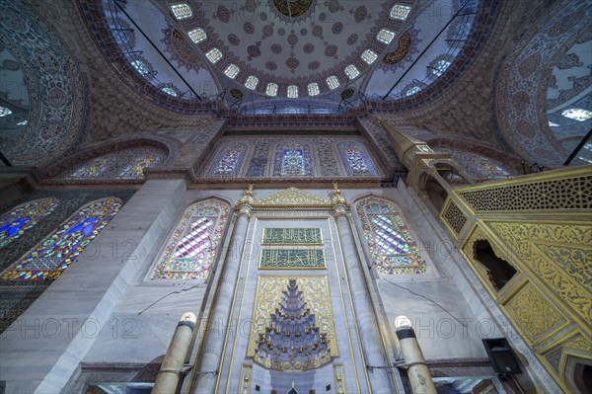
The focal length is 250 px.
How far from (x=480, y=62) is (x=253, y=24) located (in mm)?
9914

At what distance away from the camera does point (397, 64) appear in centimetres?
1156

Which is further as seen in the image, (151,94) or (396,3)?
(396,3)

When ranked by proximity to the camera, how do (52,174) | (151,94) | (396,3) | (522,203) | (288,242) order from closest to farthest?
(522,203) < (288,242) < (52,174) < (151,94) < (396,3)

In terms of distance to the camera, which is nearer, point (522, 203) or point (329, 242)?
point (522, 203)

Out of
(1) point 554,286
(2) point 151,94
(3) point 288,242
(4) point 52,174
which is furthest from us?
(2) point 151,94

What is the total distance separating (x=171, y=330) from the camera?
3387 mm

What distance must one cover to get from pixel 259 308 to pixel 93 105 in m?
8.68

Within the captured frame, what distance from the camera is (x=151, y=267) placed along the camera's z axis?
174 inches

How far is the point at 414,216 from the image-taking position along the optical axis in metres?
5.49

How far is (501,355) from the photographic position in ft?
9.44

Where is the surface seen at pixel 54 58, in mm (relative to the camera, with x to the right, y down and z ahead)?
(-6719, -3847, 6953)

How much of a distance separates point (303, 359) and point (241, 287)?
1346 mm

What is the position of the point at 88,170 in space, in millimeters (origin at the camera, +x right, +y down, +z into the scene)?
(-6122, -785, 7359)

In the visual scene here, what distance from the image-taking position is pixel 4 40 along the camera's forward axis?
6.34m

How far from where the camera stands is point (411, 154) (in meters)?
5.80

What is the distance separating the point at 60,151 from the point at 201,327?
7.48 m

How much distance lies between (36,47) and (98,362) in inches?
326

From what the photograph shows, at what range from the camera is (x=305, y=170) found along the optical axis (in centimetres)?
749

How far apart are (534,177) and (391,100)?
7.79 metres

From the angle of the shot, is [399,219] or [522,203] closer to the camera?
[522,203]

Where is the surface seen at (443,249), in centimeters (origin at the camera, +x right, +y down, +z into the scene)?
(262, 93, 444)

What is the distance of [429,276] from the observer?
426 cm
